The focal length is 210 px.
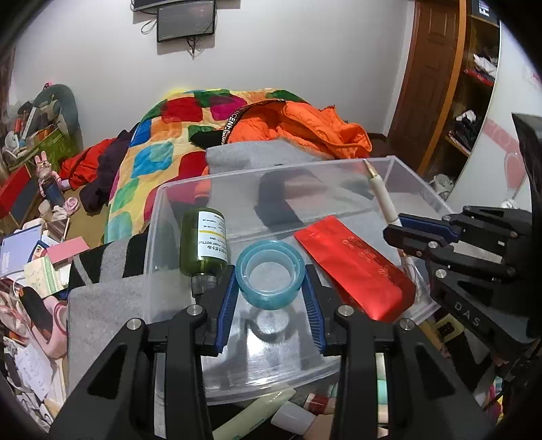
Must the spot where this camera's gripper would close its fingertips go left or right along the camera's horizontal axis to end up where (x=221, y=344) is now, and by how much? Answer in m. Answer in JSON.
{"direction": "left", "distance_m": 0.018}

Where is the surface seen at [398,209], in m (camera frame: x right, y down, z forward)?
(0.157, -0.011, 0.222)

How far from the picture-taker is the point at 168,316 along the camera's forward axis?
0.105 meters

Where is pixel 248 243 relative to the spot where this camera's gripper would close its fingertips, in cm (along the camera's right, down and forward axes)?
(-2.4, -0.9, 8.2)

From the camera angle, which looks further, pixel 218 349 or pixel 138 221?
pixel 138 221

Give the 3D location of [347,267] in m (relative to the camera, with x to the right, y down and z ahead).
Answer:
(0.068, 0.043, 0.173)

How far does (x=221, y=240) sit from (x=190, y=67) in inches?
62.03

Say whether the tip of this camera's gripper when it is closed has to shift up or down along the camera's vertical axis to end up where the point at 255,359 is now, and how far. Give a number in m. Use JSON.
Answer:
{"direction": "down", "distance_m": 0.071}

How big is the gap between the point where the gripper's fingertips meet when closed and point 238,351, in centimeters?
7.2

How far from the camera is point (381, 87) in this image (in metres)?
1.662

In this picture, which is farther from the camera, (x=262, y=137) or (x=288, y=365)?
(x=262, y=137)

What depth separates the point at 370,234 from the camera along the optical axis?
0.224 metres

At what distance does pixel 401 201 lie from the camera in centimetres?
21.5

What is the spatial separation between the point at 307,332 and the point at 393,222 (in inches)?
4.40

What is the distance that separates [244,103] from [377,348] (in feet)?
2.678

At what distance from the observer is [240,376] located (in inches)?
4.69

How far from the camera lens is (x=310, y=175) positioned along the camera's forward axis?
195 millimetres

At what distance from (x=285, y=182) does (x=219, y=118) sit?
593mm

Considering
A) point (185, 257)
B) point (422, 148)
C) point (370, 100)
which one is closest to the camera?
point (185, 257)

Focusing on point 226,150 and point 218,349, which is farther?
point 226,150

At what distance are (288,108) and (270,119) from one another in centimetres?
5.7

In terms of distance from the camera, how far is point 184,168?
1.498 feet

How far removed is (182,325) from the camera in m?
0.066

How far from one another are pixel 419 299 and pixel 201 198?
237 millimetres

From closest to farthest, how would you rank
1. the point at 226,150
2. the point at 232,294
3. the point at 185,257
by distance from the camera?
the point at 232,294
the point at 185,257
the point at 226,150

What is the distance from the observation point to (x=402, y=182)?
20.6 centimetres

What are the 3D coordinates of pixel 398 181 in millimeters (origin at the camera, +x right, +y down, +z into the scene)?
(151, -44, 211)
